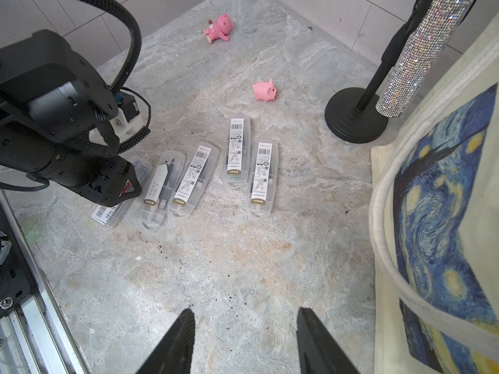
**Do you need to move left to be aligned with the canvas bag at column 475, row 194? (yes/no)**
no

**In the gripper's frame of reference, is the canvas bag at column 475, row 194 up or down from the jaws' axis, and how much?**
0.9 inches up

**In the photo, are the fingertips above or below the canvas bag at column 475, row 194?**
below

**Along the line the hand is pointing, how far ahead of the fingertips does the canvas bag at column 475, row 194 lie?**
approximately 2.9 inches

